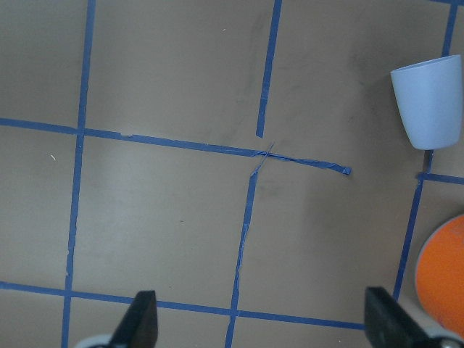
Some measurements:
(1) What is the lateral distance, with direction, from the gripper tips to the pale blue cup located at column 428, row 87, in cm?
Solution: right: 22
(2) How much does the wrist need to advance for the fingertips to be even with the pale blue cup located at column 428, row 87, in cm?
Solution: 26
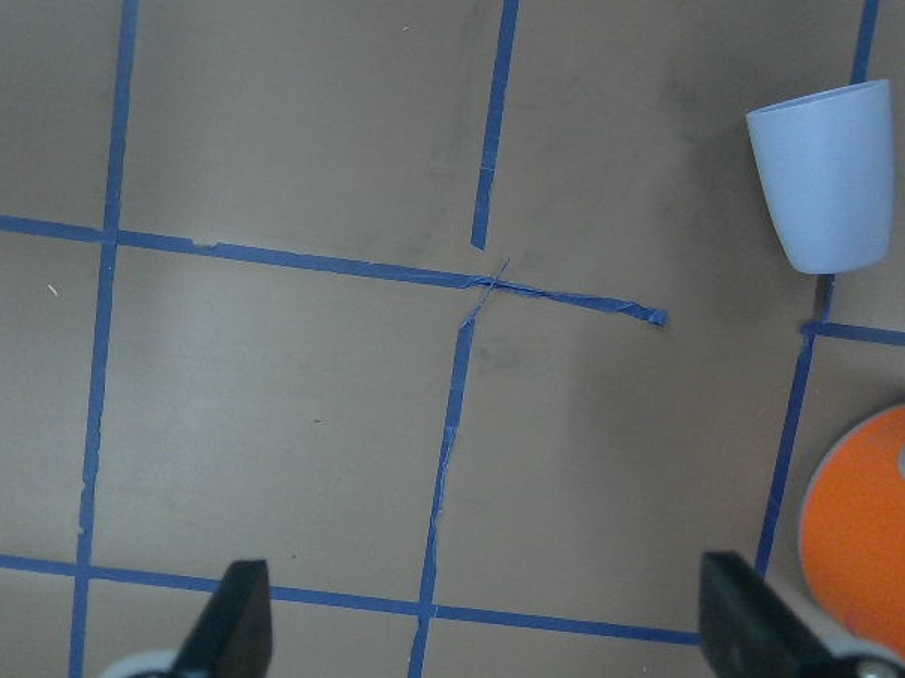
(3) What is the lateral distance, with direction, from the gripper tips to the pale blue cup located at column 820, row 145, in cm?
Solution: right: 21
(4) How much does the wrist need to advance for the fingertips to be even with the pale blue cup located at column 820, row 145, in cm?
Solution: 26
